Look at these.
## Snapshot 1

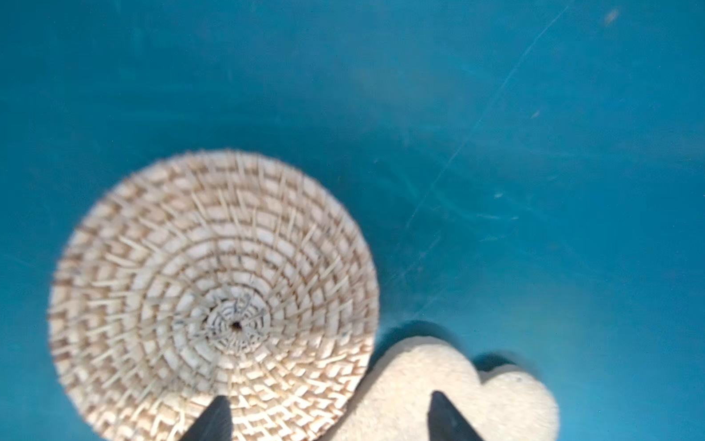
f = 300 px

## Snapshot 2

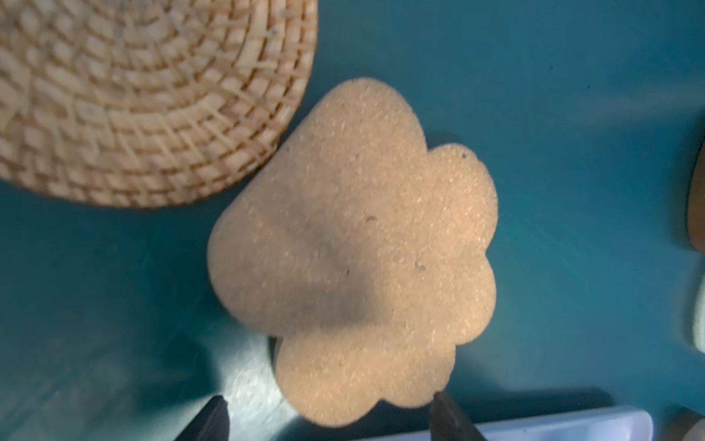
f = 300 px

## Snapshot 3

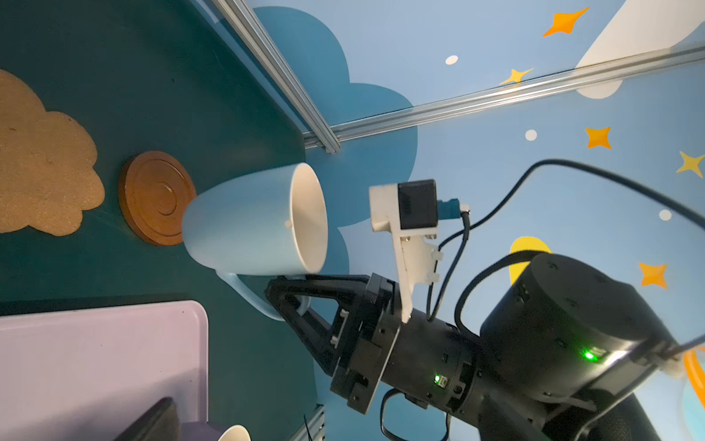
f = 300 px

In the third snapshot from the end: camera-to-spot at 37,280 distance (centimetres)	8.1
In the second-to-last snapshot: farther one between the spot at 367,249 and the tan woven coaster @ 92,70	spot at 367,249
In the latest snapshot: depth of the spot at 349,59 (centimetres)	61.6
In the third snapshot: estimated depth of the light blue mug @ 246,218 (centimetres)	20.3
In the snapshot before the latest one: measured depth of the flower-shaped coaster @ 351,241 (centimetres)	10.8
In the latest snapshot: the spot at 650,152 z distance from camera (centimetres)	71.5
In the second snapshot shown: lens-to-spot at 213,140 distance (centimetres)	8.2
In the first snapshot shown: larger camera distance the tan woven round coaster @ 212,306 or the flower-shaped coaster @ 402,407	flower-shaped coaster
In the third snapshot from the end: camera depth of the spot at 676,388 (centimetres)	16.4
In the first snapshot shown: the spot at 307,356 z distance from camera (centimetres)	10.3
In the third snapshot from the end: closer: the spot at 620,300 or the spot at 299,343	spot at 299,343
